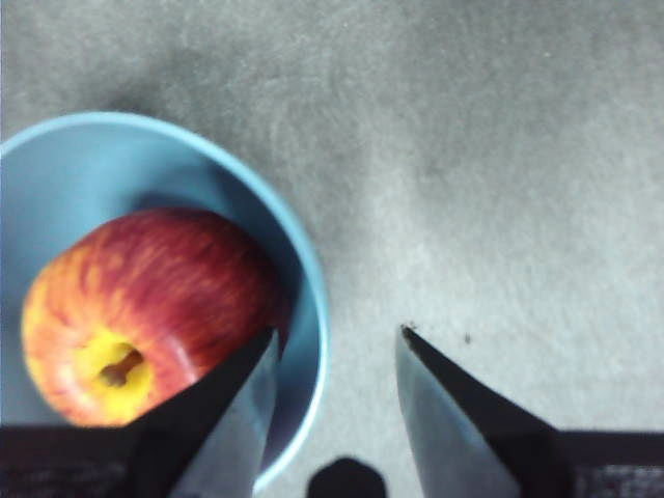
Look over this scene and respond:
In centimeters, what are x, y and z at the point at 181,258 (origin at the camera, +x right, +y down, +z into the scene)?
(-4.3, 0.3, 12.5)

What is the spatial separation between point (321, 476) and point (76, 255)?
136 millimetres

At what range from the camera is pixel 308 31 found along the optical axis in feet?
0.543

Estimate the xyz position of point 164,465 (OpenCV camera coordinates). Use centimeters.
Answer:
(-2.3, 2.8, 6.1)

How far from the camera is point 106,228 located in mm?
134

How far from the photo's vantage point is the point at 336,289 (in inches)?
7.20

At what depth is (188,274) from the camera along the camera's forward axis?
0.123 meters

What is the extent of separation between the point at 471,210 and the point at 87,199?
0.138 meters

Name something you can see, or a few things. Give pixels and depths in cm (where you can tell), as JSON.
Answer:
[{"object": "blue bowl", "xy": [307, 301]}, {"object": "apple", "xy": [145, 310], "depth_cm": 11.9}]

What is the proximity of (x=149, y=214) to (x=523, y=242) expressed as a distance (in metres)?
0.127

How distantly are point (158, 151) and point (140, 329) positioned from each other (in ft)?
0.208

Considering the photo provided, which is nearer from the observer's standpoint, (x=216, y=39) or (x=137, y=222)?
(x=137, y=222)

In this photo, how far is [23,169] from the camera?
0.141 m

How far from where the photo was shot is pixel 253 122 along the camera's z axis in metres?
0.174

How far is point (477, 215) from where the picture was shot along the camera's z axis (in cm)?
17.0

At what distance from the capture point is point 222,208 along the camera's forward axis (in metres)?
0.164

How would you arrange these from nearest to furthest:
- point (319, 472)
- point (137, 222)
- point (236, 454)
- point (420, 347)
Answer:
point (236, 454) < point (420, 347) < point (137, 222) < point (319, 472)

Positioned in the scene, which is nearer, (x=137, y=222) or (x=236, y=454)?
(x=236, y=454)
